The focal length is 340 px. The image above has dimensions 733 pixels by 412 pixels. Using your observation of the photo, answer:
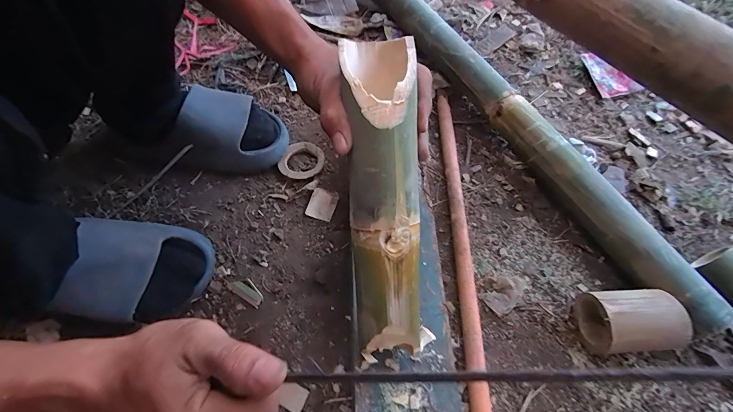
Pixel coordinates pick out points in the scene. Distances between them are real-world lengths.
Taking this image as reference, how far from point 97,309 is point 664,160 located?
0.846m

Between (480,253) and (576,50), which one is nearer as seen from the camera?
(480,253)

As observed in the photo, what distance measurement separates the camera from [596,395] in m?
0.403

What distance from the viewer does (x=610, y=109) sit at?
2.056 ft

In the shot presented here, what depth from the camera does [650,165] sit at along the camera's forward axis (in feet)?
1.871

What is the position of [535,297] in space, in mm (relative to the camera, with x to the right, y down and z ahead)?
(228, 124, 453)

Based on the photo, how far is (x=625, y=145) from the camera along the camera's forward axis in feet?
1.919

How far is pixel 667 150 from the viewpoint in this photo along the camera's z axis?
58.8 centimetres

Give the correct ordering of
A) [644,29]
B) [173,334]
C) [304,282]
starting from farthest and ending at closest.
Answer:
1. [304,282]
2. [644,29]
3. [173,334]

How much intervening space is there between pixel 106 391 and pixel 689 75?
509 mm

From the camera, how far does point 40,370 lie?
0.190m

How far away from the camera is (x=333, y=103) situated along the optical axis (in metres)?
0.263

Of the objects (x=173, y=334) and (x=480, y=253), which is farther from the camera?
(x=480, y=253)

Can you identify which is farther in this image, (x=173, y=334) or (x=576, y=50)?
(x=576, y=50)

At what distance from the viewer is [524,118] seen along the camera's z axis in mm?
523

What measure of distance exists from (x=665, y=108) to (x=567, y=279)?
0.439 meters

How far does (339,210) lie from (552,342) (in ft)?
1.083

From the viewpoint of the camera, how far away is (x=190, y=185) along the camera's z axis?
1.659ft

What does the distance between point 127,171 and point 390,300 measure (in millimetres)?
457

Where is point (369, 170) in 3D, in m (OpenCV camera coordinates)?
(0.002, -0.027, 0.260)

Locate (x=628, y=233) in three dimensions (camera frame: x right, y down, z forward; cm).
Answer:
(34.1, 3.6, 43.9)

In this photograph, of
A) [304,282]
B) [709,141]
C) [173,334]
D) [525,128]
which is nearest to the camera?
[173,334]

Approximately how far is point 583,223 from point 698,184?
0.260 meters
